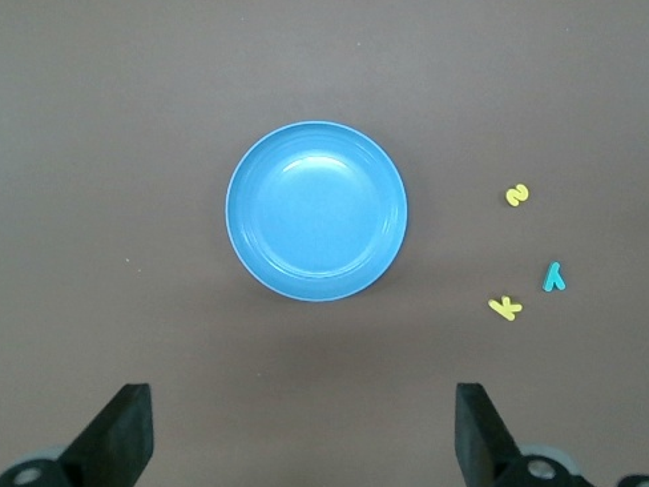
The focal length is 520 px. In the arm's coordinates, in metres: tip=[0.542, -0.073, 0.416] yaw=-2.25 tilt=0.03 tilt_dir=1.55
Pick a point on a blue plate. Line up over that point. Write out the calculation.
Blue plate: at (317, 204)
Where the gripper would land: (339, 215)
Gap right in the image ≈ -0.024 m
Gap up in the image ≈ 0.013 m
Image right, in the arm's axes = (cos(yaw), sin(yaw)) = (cos(-2.25), sin(-2.25)) = (-0.628, -0.778)
Image up, in the arm's axes = (-sin(yaw), cos(yaw)) = (0.778, -0.628)
Move = gap right · image right + gap up · image up = -0.024 · (-0.628, -0.778) + 0.013 · (0.778, -0.628) = (0.025, 0.011) m
Goal = tip + move = (0.542, -0.073) + (0.025, 0.011) = (0.567, -0.062) m
Length of the move = √(0.025² + 0.011²) = 0.027 m
Lined up before the move (within 0.02 m)? 0.027 ≥ 0.02, so no
